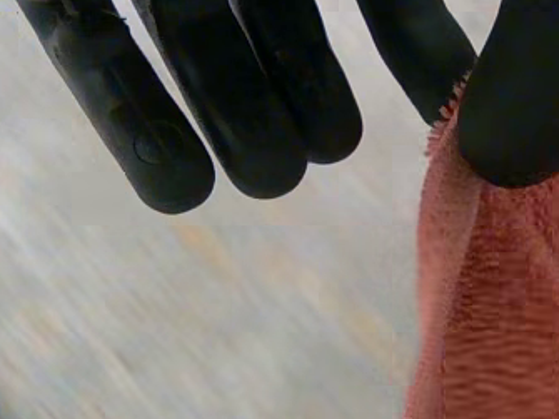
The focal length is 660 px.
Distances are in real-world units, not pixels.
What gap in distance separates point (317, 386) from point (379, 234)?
0.403 ft

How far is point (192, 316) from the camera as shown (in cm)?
52.9

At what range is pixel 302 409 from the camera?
0.489 m

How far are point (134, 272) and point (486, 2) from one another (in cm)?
35.8

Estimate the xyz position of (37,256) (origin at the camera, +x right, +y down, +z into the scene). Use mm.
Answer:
(-204, 40, 577)

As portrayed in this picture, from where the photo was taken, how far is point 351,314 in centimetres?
49.1

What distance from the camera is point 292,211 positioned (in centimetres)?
52.1

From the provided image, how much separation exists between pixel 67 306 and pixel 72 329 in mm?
20

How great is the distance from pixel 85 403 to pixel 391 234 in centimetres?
28.1

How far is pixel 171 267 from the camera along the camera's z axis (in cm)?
54.2

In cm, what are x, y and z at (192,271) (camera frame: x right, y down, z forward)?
(-6.8, 5.0, 53.6)

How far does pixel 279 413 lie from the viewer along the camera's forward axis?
0.494 metres

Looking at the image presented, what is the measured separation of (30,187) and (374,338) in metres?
0.325

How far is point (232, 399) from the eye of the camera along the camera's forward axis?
50.7 centimetres

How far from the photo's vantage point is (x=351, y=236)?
503mm

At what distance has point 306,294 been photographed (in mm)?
506

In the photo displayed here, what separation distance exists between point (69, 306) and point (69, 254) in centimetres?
4.3

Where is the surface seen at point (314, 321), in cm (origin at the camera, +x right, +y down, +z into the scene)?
(2.7, 8.5, 50.0)
